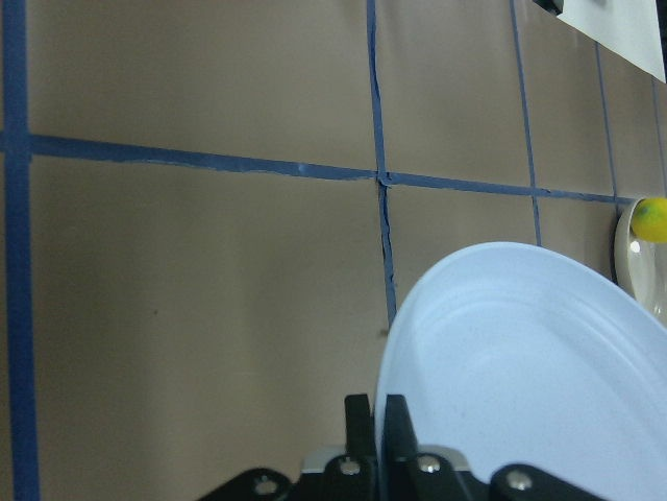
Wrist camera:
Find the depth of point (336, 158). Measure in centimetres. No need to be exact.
36 centimetres.
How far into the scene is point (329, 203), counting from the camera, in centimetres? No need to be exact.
35 centimetres.
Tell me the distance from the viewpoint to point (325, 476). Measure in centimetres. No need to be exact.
11 centimetres.
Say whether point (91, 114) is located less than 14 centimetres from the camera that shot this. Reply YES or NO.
NO.
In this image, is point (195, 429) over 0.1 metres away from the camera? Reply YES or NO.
YES.
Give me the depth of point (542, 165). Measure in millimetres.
561 millimetres.
